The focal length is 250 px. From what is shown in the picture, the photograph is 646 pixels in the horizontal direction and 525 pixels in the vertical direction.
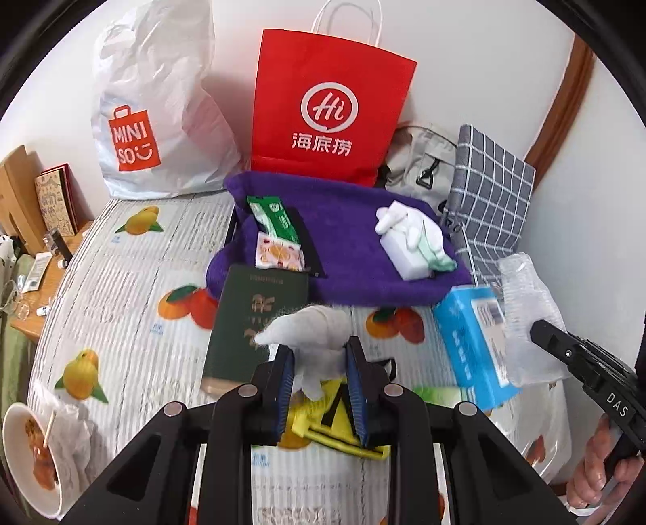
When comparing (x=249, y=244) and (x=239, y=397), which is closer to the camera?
(x=239, y=397)

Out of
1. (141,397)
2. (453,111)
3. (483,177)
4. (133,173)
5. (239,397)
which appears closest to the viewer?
(239,397)

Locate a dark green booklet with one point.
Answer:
(259,323)

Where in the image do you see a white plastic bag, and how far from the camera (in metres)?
(149, 112), 0.195 metres

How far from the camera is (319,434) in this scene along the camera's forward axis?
0.618 ft

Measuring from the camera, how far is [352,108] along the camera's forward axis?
30.5 centimetres

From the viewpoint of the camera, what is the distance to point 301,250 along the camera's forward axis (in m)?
0.316

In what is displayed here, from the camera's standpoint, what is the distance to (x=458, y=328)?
0.863 ft

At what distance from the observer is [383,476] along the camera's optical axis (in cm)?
18.4

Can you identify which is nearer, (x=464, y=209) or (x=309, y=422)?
(x=309, y=422)

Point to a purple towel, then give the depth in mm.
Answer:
[343,258], 335 mm

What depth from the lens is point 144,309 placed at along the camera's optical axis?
0.234m

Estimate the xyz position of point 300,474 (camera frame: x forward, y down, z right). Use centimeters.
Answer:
(17.6, 17.7, -1.6)

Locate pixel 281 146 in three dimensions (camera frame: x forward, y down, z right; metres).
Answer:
(0.356, -0.216, -0.060)

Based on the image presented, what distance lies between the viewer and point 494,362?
221 millimetres

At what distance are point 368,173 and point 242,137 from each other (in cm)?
25.6

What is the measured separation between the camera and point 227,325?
0.617 ft

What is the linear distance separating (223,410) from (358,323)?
23.2 cm

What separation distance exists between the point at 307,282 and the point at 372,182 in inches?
11.16

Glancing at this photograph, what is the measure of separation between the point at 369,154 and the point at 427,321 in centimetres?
28.1
